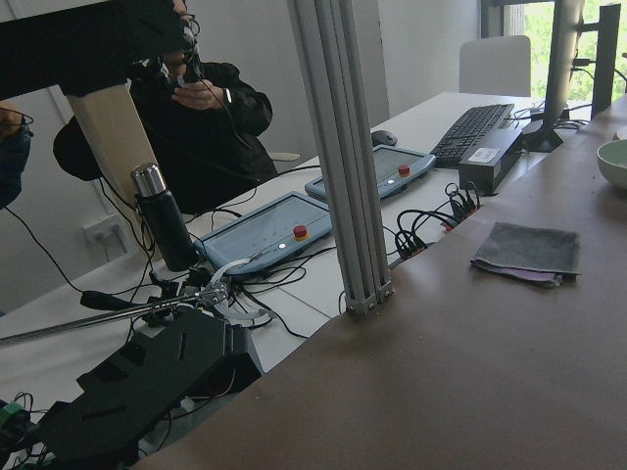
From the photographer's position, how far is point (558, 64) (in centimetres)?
103.1

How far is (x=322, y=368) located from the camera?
59.7cm

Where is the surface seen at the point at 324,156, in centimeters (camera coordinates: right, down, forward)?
(1.2, -8.9, 49.7)

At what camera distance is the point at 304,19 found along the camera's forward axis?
1.415ft

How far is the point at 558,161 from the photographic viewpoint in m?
1.016

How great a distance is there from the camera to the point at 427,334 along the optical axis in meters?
0.614

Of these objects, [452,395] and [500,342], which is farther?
[500,342]

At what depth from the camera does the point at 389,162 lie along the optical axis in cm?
129.8

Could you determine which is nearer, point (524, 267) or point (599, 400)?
point (599, 400)

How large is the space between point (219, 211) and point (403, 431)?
0.865 m

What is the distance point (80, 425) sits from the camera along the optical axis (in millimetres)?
565

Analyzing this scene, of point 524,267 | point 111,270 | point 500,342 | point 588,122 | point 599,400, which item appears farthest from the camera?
point 588,122

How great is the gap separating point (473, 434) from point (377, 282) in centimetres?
21.6

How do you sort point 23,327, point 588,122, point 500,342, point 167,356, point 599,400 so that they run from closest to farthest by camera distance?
point 599,400 < point 500,342 < point 167,356 < point 23,327 < point 588,122

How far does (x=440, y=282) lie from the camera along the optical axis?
0.708 metres

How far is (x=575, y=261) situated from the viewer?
2.254 ft

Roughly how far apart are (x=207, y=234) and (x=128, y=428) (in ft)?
1.952

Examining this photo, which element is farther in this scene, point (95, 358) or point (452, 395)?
point (95, 358)

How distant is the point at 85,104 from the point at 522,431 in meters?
0.878

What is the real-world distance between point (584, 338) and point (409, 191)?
0.666 metres

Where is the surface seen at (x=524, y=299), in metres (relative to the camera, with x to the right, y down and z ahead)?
(0.294, 0.086, 0.637)

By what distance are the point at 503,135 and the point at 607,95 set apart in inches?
10.32

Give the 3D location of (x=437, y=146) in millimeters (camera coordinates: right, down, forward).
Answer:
(356, -263, 1313)
